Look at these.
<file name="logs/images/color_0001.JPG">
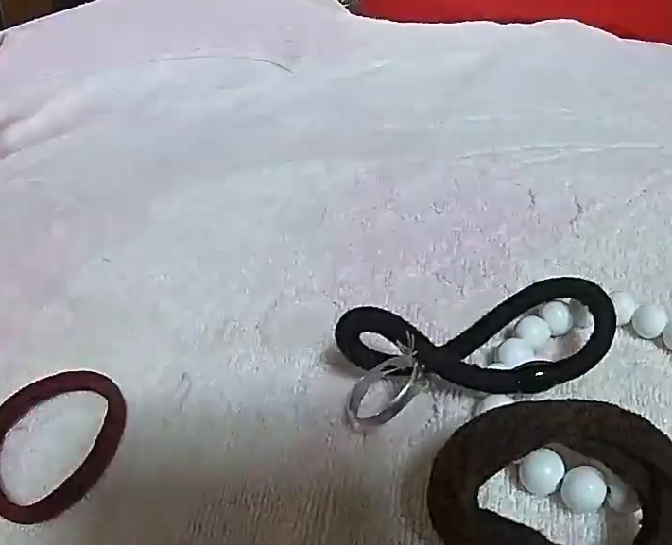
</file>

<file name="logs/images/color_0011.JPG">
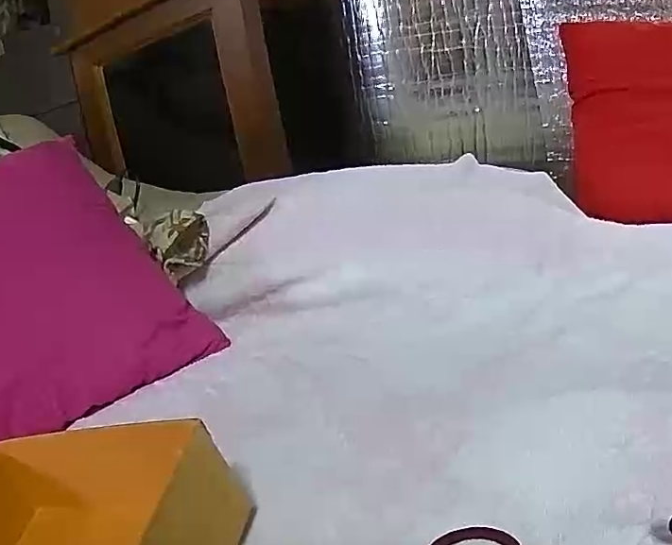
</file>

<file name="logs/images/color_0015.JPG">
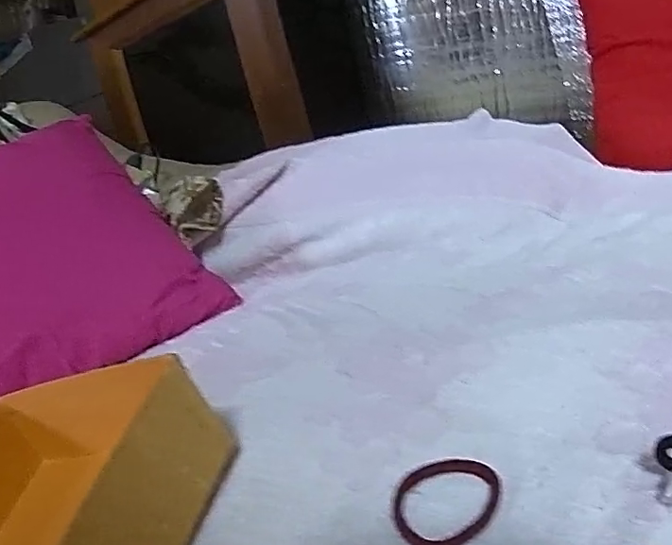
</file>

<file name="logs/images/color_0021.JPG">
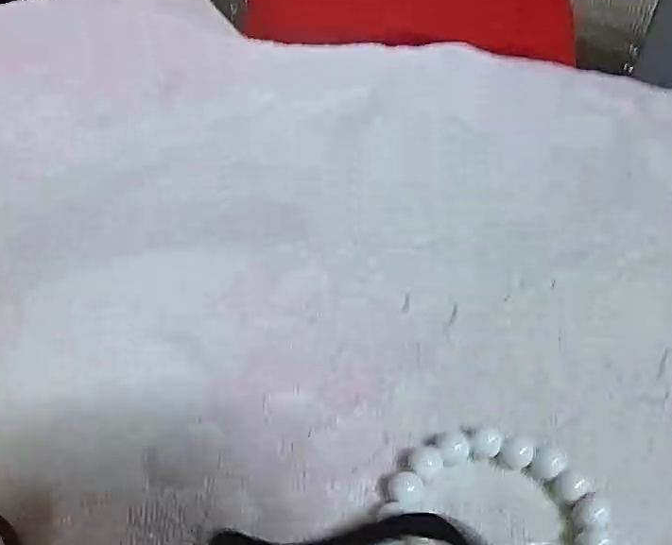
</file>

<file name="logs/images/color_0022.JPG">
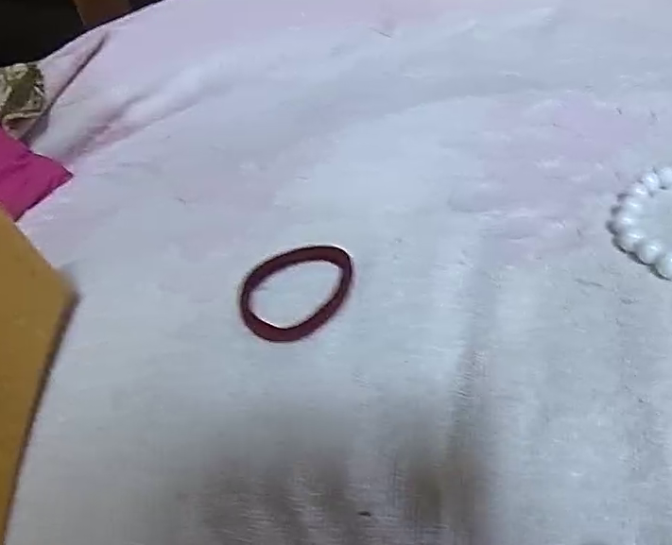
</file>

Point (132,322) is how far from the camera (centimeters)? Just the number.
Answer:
24.7
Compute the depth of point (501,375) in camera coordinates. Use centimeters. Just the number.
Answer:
16.2
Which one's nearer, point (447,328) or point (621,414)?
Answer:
point (621,414)
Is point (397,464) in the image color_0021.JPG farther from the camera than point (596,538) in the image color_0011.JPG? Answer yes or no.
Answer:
no
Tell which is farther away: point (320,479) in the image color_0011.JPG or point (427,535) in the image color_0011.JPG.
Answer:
point (320,479) in the image color_0011.JPG
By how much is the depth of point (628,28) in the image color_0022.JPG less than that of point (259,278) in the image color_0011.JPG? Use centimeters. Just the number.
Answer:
26.5
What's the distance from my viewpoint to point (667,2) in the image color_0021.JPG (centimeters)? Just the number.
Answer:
78.3
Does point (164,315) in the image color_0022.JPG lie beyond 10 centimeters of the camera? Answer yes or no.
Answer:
yes
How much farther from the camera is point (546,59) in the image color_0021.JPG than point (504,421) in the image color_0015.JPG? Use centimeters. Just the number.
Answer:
37.6
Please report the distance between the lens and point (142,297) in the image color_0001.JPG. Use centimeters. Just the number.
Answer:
19.0
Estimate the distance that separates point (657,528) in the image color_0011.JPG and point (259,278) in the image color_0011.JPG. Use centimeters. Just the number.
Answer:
49.3
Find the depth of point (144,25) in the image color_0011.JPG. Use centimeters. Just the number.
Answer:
91.9
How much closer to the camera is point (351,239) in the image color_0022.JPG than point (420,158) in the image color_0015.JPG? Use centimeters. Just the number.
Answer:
38.4
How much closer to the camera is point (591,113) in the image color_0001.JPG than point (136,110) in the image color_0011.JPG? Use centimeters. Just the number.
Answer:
73.1
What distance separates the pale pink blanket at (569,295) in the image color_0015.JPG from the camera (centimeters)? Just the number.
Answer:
34.8
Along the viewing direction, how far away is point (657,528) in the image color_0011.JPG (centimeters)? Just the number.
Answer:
21.1
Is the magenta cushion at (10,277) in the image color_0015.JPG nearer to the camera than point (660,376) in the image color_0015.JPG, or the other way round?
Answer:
point (660,376) in the image color_0015.JPG
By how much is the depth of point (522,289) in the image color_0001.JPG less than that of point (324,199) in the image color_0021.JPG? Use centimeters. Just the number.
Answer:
10.3
